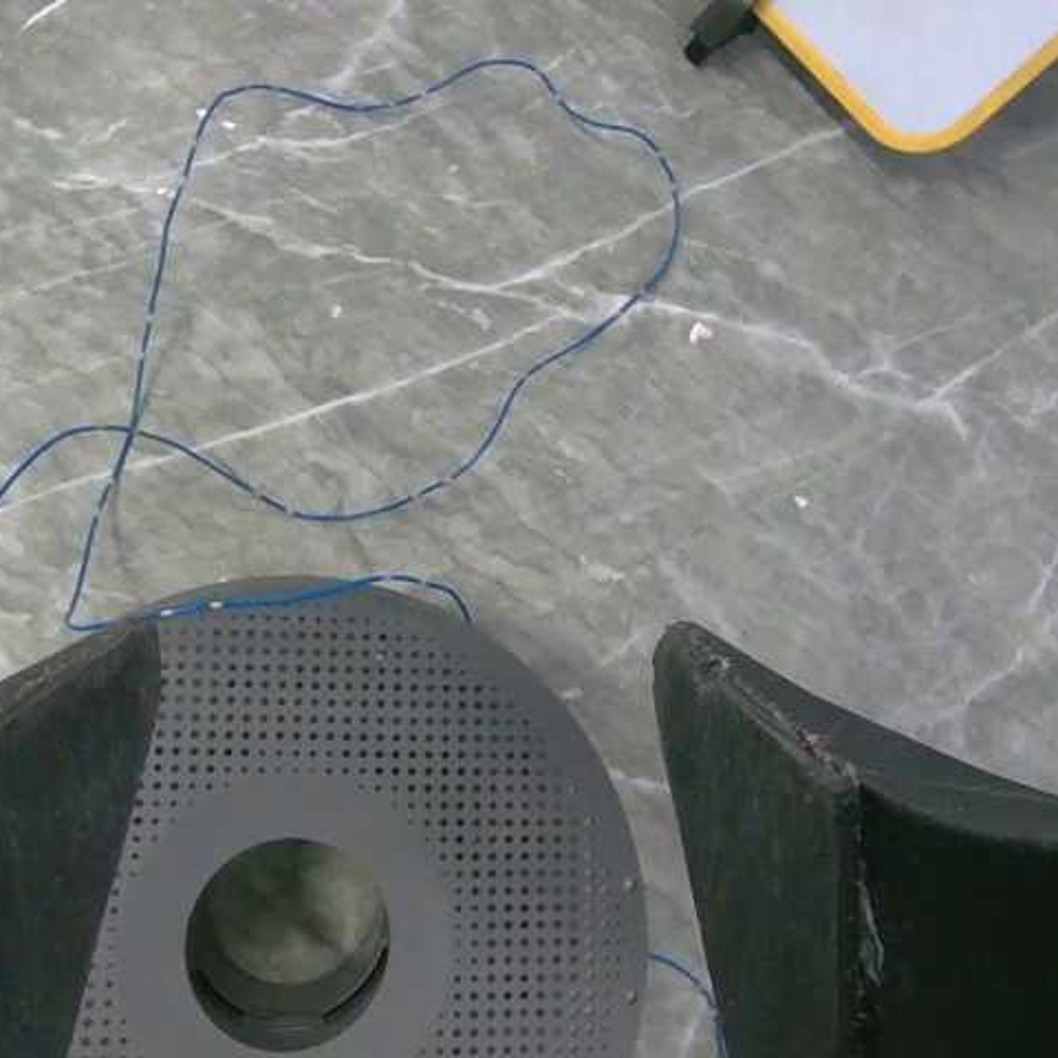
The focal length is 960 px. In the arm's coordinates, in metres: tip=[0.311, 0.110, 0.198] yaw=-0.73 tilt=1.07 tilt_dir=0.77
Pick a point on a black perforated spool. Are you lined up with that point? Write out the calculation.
Black perforated spool: at (364, 732)
Spot straight below the gripper: (368, 675)
Error right in the picture: about -0.002 m
Error up in the picture: about -0.016 m
Picture right, in the arm's axes = (cos(yaw), sin(yaw)) = (cos(-0.73), sin(-0.73)) = (0.745, -0.667)
Picture up, in the arm's axes = (-sin(yaw), cos(yaw)) = (0.667, 0.745)
Move = error right * picture right + error up * picture up = -0.002 * (0.745, -0.667) + (-0.016) * (0.667, 0.745) = (-0.012, -0.011) m
Target = tip + move = (0.311, 0.110) + (-0.012, -0.011) = (0.299, 0.099) m
Length of the move = sqrt((-0.012)^2 + (-0.011)^2) = 0.016 m
Lined up (within 0.02 m)? 0.016 < 0.02, so yes
